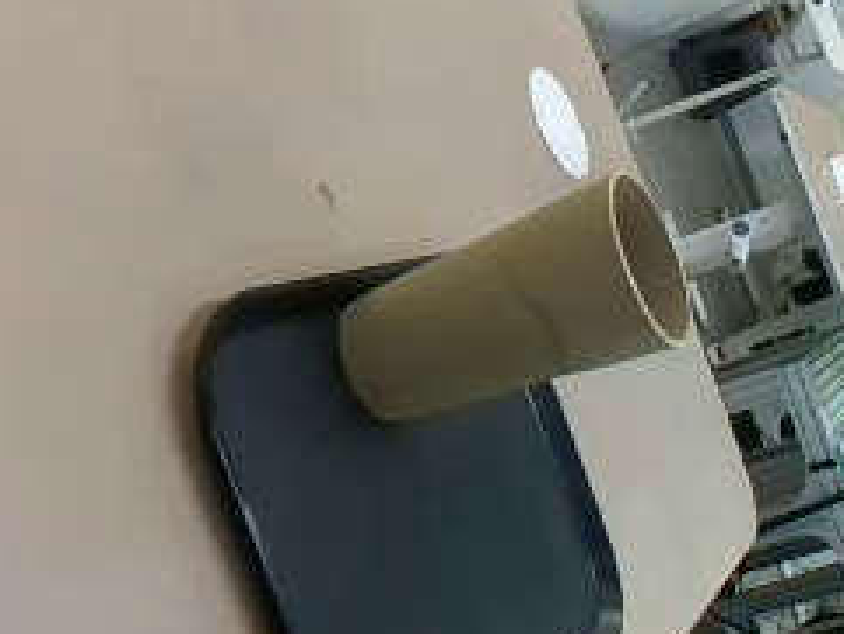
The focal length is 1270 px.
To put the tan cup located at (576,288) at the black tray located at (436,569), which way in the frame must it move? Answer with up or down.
Down.

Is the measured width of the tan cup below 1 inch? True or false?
False.

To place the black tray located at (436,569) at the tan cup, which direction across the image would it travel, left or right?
Right.

